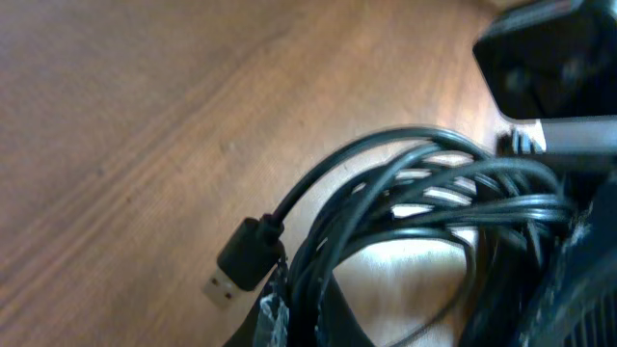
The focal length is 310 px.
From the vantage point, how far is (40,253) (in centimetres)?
20.6

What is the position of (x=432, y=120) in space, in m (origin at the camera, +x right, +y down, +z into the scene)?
(0.158, -0.068, 0.400)

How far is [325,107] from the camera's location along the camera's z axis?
0.348 m

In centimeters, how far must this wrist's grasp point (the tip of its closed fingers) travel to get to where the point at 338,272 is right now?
18.4

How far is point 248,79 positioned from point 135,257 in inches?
7.94

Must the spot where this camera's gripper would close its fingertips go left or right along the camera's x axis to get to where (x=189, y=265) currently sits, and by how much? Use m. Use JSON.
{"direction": "left", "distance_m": 0.088}

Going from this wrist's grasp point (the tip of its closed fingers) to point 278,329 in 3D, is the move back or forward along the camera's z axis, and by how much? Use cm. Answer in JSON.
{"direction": "back", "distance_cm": 3.4}

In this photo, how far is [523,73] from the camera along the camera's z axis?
0.116 meters

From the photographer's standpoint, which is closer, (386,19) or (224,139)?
(224,139)

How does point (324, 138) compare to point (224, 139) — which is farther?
point (324, 138)

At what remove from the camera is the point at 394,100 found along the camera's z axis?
0.393m

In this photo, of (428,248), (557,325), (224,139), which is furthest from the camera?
(428,248)

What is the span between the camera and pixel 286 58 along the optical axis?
36.3cm

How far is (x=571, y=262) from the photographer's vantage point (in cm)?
8.7

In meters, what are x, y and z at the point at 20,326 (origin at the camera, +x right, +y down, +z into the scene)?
(-0.174, 0.092, 0.188)

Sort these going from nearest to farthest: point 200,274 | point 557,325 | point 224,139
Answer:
point 557,325 → point 200,274 → point 224,139

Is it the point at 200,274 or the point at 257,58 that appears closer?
the point at 200,274

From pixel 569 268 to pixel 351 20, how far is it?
42.8 centimetres

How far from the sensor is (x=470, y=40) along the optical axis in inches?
20.86

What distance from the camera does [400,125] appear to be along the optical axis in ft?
1.234

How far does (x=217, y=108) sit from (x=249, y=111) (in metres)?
0.031

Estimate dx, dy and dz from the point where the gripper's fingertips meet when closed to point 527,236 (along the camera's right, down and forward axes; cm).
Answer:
(7.1, -1.4, 0.4)

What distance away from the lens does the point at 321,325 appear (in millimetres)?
64

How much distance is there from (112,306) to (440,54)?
1.665ft

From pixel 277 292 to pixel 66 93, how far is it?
0.285 meters

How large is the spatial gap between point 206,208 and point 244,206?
0.101 feet

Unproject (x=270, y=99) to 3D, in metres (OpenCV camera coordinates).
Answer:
(-0.040, -0.078, 0.327)
